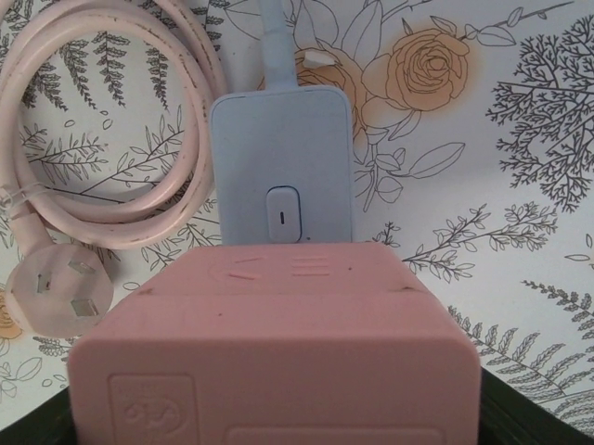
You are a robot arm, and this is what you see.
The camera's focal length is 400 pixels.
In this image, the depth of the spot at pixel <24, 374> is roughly 190 mm.
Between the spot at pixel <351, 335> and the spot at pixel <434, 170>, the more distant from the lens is the spot at pixel <434, 170>.
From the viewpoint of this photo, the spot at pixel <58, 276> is 144 mm away.
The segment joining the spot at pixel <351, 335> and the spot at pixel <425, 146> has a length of 102 mm.
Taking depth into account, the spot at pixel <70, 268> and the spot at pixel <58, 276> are 5 mm apart.
